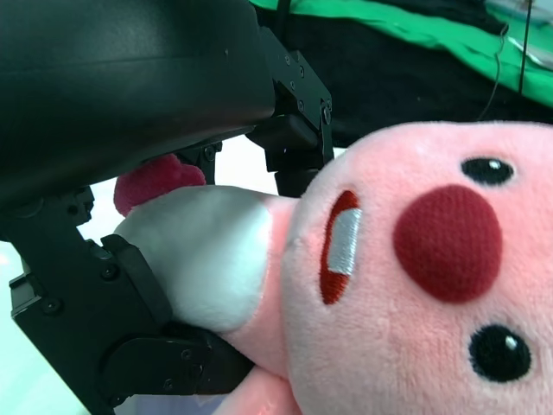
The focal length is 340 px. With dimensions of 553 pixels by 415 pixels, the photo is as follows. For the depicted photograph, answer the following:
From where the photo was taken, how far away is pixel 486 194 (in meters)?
0.06

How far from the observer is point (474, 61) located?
623mm

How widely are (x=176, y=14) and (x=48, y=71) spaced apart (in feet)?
0.09

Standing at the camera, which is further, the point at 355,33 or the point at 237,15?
the point at 355,33

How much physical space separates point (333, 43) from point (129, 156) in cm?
67.6

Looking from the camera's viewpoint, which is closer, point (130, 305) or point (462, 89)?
point (130, 305)

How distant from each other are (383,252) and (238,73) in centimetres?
5.3

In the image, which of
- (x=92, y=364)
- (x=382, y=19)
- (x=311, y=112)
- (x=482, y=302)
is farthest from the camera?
(x=382, y=19)

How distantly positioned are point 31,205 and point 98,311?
0.03 m

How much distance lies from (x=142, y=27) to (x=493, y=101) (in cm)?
73.8

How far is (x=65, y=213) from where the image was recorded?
7.1 centimetres

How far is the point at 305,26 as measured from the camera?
649 mm

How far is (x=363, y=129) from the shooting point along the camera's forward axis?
719mm

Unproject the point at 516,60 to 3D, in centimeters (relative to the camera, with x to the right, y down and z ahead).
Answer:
(45.1, -28.3, 65.1)

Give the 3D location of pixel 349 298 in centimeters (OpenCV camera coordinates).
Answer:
(1.3, 1.7, 6.5)

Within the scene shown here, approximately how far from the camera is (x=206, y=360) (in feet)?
0.28

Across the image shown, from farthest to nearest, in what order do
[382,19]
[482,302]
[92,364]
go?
[382,19] > [92,364] > [482,302]

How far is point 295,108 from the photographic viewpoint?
0.13m

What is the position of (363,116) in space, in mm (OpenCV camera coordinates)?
(170, -189, 707)

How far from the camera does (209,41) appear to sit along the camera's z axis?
0.07m

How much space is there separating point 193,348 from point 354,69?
2.240 ft

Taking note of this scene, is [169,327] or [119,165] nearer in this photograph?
[119,165]

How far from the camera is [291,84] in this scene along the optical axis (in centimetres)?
12.3
